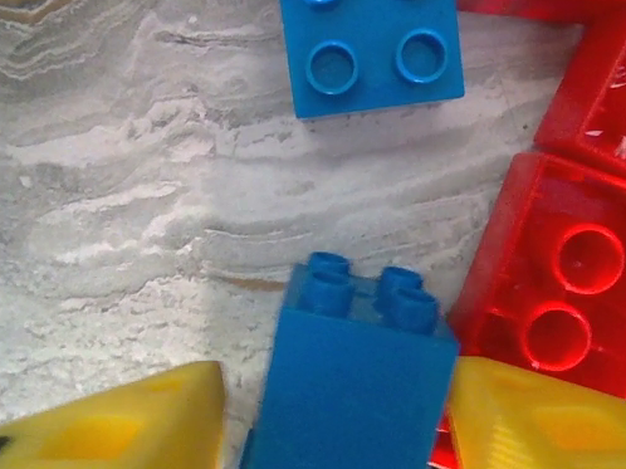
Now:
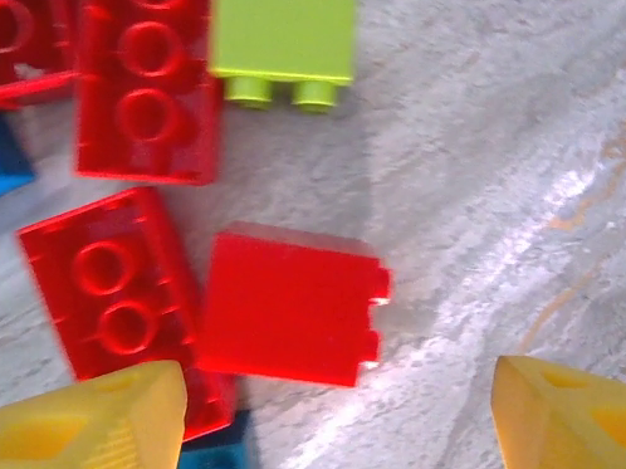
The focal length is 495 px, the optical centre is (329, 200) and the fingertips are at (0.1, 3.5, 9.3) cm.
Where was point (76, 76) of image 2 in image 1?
out of view
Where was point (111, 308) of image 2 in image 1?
[554, 305]
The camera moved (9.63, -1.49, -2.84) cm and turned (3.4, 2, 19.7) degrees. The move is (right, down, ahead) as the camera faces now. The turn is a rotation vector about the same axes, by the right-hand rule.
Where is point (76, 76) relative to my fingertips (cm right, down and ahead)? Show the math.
In image 1: out of view, so can't triangulate
Estimated depth: about 11.7 cm
Right of the camera = (x - centre x) * depth / focal length = (76 - 329) * 11.7 / 495 = -6.0 cm
Down from the camera = (y - centre y) * depth / focal length = (76 - 200) * 11.7 / 495 = -2.9 cm
From the fingertips = (right, down, depth) - fingertips = (-6.0, -2.9, 11.7) - (0.1, 3.5, 9.3) = (-6.1, -6.4, 2.4) cm
Would the fingertips close on that exact spot? no
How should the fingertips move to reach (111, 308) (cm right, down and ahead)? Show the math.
In image 1: (554, 305)
Lens distortion: small
Without the rotation = (554, 305) rotated by (-3.4, -2, -19.7) degrees = (563, 254)
Disparity in x = 563 - 111 = 452 px
Pixels from centre = 563 - 329 = 234 px
Depth = (focal length * move right - pixels from centre * move ahead) / disparity = (495 * 9.63 - 234 * (-2.84)) / 452 = (4766.85 - (-664.56)) / 452 = 5431.41 / 452 = 12.0 cm
Right of the camera = (x - centre x) * depth / focal length = (111 - 329) * 12.0 / 495 = -5.3 cm
Down from the camera = (y - centre y) * depth / focal length = (308 - 200) * 12.0 / 495 = 2.6 cm
From the fingertips = (right, down, depth) - fingertips = (-5.3, 2.6, 12.0) - (0.1, 3.5, 9.3) = (-5.4, -0.9, 2.7) cm
Would the fingertips close on that exact spot? no
